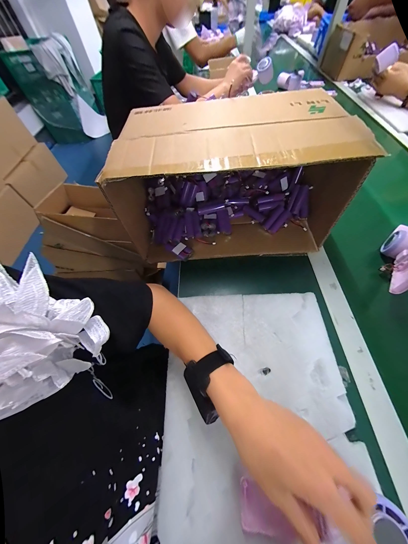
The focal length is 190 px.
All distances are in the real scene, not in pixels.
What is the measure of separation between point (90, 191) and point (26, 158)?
127.0cm

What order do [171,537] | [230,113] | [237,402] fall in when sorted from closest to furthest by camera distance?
1. [237,402]
2. [171,537]
3. [230,113]

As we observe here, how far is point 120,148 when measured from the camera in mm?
307

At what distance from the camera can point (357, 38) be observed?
0.863m

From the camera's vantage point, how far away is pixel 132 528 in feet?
0.629

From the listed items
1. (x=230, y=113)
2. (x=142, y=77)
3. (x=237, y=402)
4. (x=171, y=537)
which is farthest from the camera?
(x=142, y=77)

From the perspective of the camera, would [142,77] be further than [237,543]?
Yes

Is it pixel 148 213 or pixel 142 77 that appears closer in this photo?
pixel 148 213

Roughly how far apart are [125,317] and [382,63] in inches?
49.09

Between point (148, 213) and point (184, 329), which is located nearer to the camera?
point (184, 329)

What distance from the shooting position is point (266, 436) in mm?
178

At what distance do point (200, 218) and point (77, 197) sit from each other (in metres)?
0.650

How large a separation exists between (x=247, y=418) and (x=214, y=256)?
12.37 inches

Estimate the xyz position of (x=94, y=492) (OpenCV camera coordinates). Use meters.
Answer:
(-0.098, 0.199, 0.168)

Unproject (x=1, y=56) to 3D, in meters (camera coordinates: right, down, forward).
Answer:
(-1.720, -1.823, 1.585)

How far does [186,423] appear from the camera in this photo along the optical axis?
0.281 meters

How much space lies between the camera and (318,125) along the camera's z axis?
0.988 feet

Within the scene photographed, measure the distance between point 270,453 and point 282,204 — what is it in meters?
0.469

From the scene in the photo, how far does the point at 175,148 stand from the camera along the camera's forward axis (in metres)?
0.303

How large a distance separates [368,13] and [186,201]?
155.2 cm

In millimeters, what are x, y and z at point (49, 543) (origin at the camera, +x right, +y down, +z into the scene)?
(-108, 191, 131)

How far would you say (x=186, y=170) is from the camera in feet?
0.886

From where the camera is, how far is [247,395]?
0.681 ft
